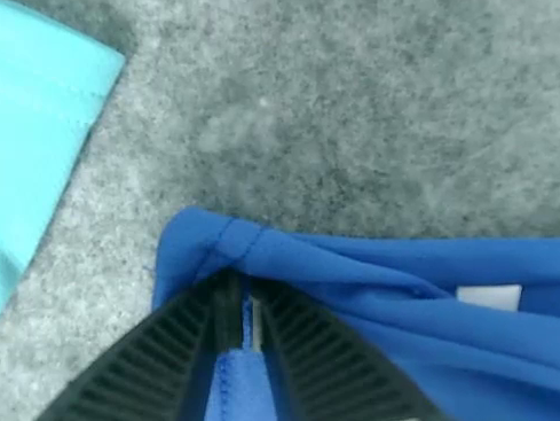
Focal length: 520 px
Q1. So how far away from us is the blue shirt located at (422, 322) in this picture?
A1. 11.7 centimetres

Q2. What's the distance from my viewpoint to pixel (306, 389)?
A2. 8.9 centimetres

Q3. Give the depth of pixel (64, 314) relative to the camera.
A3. 12.9 centimetres

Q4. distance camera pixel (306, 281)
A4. 12.0 centimetres

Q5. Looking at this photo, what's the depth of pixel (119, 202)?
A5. 12.2 centimetres

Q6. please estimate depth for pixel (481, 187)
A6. 12.2 centimetres

